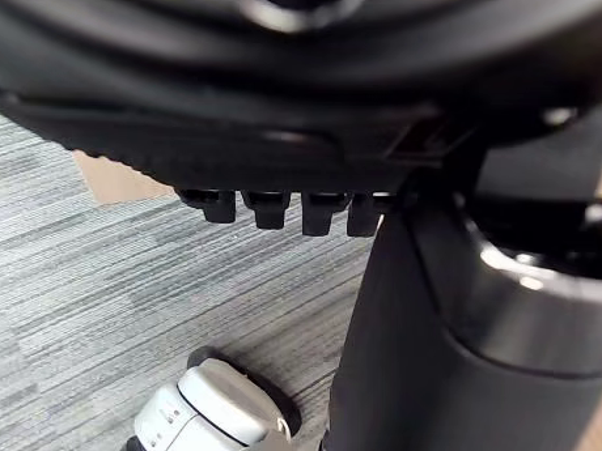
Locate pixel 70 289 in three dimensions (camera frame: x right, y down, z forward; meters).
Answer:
(-0.345, 0.096, 0.573)

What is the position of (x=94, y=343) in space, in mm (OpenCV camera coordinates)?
(-301, 172, 555)

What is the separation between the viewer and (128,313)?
1.904 feet

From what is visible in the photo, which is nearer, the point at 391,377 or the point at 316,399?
the point at 391,377

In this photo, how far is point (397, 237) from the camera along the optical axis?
0.07 meters

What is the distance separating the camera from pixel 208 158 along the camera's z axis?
2.76 inches

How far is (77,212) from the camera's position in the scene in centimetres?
61.8

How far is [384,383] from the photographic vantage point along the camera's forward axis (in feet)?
0.20

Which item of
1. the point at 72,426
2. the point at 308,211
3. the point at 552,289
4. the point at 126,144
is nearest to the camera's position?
the point at 552,289

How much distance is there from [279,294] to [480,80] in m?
0.62

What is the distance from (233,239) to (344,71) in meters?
0.63

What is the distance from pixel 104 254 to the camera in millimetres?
603

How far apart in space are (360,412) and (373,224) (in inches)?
2.39

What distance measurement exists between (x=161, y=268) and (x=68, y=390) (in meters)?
0.21

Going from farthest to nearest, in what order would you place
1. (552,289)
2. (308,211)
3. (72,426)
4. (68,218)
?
1. (68,218)
2. (72,426)
3. (308,211)
4. (552,289)

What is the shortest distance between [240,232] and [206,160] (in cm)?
60.1

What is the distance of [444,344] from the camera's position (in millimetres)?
48

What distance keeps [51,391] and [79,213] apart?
266 mm

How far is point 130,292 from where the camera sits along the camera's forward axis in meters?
0.59

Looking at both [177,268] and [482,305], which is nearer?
[482,305]

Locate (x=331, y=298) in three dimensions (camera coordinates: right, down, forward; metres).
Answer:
(0.052, 0.126, 0.659)

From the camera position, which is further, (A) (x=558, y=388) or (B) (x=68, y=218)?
(B) (x=68, y=218)

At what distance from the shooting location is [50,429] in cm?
50.4
